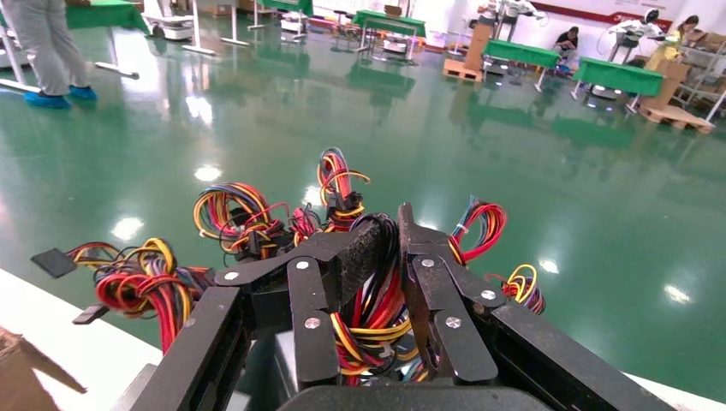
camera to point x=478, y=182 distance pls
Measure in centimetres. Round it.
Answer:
~287 centimetres.
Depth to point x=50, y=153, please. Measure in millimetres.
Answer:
~2307 millimetres.
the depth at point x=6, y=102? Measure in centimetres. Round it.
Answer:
~278 centimetres.
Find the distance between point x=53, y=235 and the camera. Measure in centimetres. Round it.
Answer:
~175 centimetres.
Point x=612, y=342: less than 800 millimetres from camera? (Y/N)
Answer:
N.
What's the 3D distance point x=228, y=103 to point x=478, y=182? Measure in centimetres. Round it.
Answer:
~232 centimetres.
